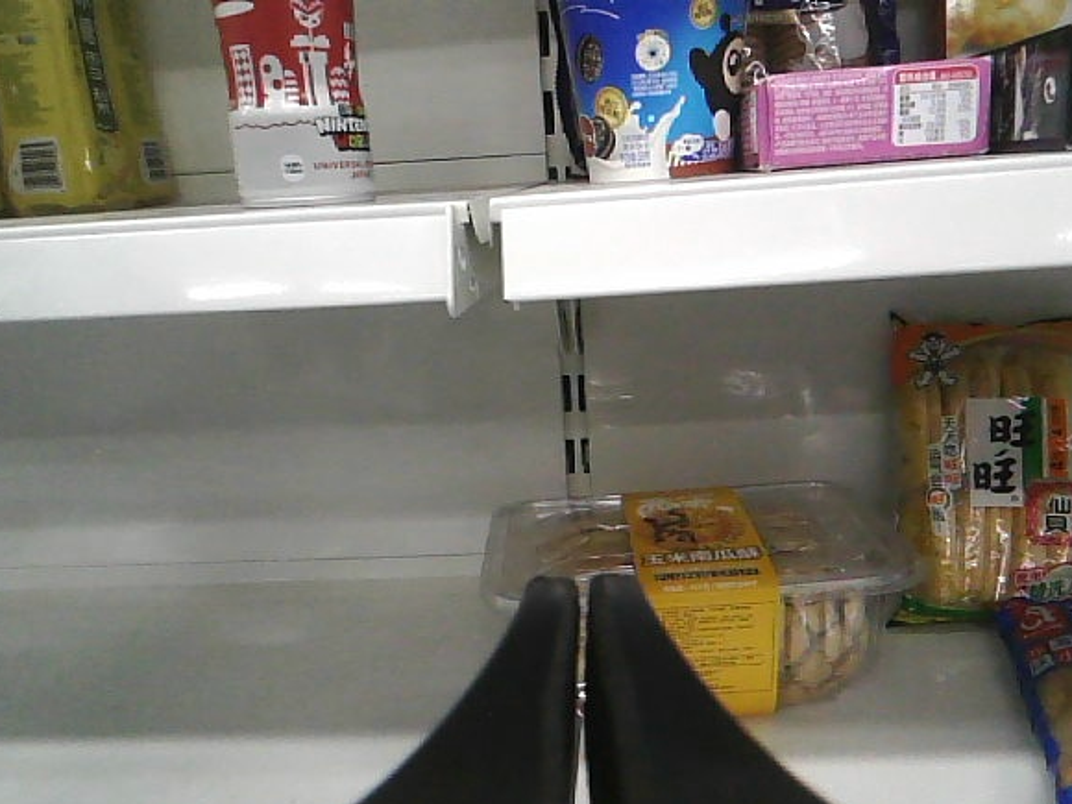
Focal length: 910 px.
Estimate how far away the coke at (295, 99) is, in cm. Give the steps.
Actual span ~ 4.7 cm
Edge pixels: (232, 108), (358, 92)
Apparent span = sqrt((358 - 232)**2 + (108 - 92)**2) = 127 px
Depth = focal length * actual span / apparent span = 910 * 4.7 / 127 = 33.7 cm
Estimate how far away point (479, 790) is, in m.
0.07
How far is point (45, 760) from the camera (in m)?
0.53
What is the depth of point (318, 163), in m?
0.34
